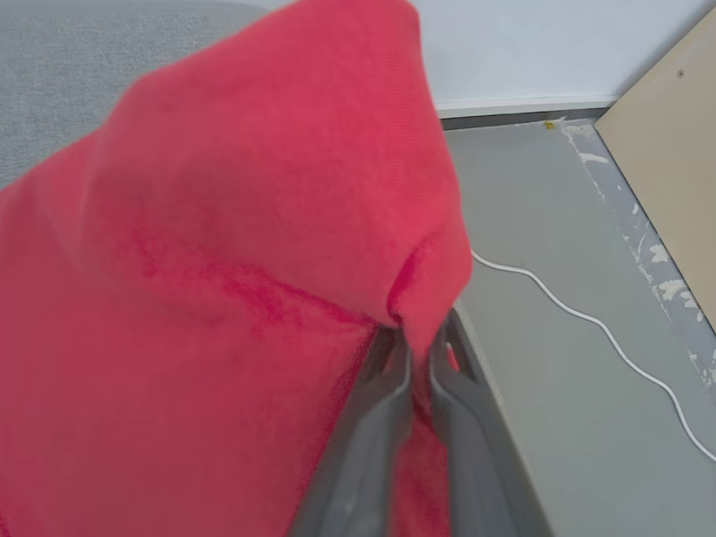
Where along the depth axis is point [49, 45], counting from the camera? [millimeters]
295 mm
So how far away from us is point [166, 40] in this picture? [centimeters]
32.3 cm
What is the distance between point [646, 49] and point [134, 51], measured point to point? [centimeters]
77.7 cm
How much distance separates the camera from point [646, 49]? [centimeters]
68.7 cm
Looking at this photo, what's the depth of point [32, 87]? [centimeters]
27.5 cm
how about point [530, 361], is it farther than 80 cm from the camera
no
